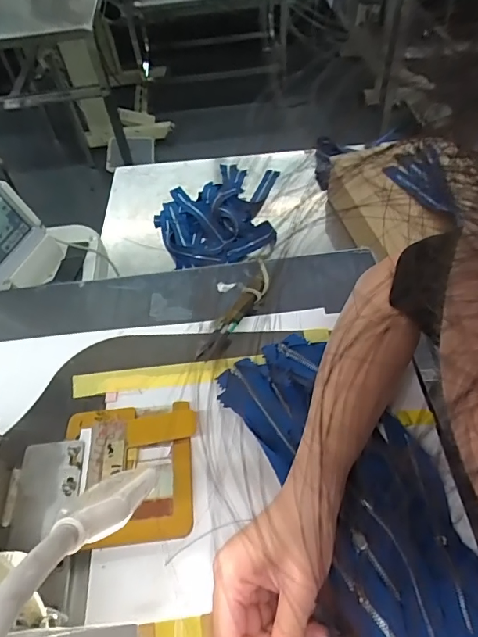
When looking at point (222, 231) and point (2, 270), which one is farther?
point (222, 231)

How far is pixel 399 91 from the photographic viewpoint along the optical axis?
2150mm

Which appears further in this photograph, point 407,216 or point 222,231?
point 407,216

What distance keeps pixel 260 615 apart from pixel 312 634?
3.3 cm

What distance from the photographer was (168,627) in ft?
0.99

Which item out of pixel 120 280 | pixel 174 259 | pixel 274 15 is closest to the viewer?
pixel 120 280

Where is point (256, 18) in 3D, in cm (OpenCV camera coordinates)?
(10.0, -166.8, 245.0)

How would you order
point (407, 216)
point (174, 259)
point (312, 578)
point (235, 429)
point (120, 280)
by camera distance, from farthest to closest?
point (407, 216) → point (174, 259) → point (120, 280) → point (235, 429) → point (312, 578)

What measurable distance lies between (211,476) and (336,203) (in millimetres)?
799

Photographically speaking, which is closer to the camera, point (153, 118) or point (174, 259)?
point (174, 259)

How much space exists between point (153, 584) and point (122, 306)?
0.27 metres

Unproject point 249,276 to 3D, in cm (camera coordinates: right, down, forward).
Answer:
(1.1, -4.7, 49.2)

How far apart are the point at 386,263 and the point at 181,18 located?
8.510ft

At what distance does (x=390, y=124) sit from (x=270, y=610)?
2.43 metres

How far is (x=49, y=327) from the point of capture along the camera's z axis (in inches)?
18.49

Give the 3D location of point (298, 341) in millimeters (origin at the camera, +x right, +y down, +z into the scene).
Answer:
(57, 22, 422)

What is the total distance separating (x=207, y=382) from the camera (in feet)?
1.36

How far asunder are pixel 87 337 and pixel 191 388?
0.451 feet

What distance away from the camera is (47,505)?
347mm

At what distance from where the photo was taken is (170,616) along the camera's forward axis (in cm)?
30.5

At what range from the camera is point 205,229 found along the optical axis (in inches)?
36.29

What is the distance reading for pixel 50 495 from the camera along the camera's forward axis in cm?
35.2

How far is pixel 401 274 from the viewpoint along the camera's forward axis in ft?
1.21
